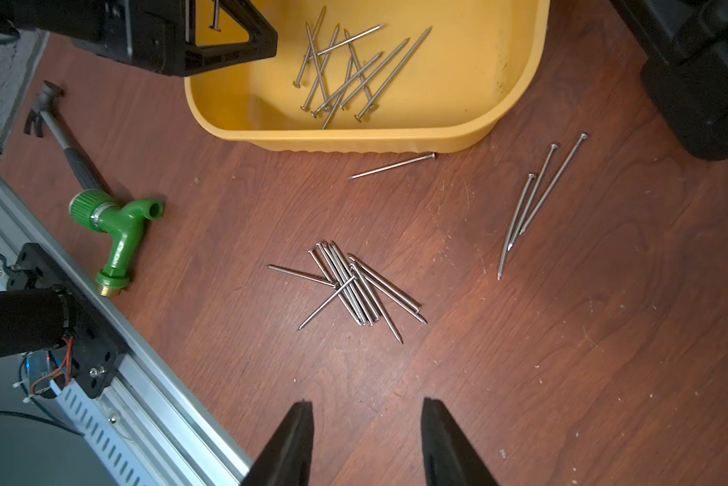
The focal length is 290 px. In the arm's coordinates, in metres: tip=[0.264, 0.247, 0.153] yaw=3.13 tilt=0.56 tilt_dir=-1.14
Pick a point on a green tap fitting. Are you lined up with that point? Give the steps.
Green tap fitting: pixel (121, 227)
Going straight down, the gripper lands at: (417, 329)
Error right in the picture ≈ -0.296 m
Error up in the picture ≈ 0.081 m
Picture right, in the arm's axes = (cos(yaw), sin(yaw)) = (cos(3.13), sin(3.13)) = (-1.000, 0.012)
Picture up, in the arm's axes = (-sin(yaw), cos(yaw)) = (-0.012, -1.000)
Move = error right × picture right + error up × picture up = -0.296 × (-1.000, 0.012) + 0.081 × (-0.012, -1.000) = (0.295, -0.085) m
Target = tip + move = (0.264, 0.247) + (0.295, -0.085) = (0.559, 0.162) m
Length of the move = √(0.295² + (-0.085)²) = 0.307 m
Lined up (within 0.02 m)? 0.307 ≥ 0.02, so no
